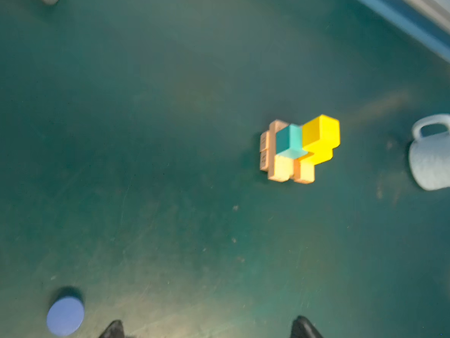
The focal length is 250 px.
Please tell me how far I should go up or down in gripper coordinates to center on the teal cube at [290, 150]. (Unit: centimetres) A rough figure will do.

Down: 2 cm

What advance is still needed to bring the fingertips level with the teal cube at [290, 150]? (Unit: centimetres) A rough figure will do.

24 cm

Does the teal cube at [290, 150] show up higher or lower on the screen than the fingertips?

Higher

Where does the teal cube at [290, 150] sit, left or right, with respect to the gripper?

Right

